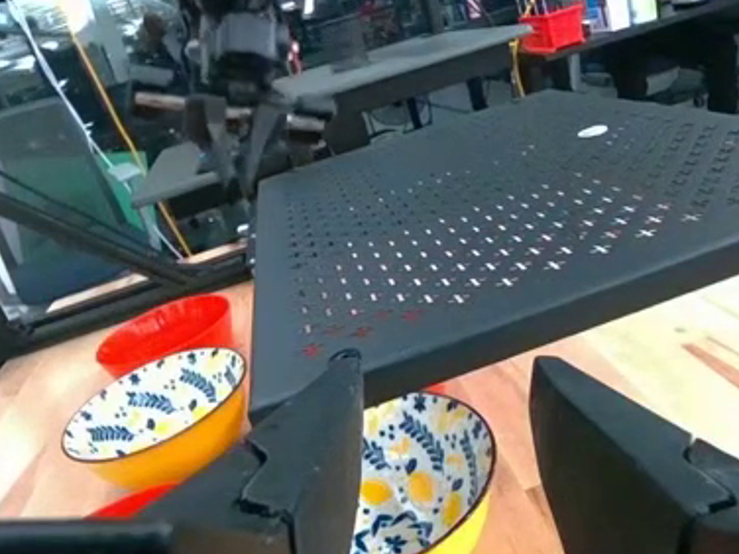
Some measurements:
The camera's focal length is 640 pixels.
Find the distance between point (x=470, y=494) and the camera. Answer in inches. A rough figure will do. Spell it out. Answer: twelve inches
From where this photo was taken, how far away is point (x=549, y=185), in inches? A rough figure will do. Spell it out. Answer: eleven inches
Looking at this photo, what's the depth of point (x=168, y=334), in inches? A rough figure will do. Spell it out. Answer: twenty-two inches
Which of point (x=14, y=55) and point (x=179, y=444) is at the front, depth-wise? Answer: point (x=179, y=444)
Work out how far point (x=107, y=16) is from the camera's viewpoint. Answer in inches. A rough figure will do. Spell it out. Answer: one hundred twenty-two inches
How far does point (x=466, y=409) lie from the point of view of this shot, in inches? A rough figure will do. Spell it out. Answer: thirteen inches
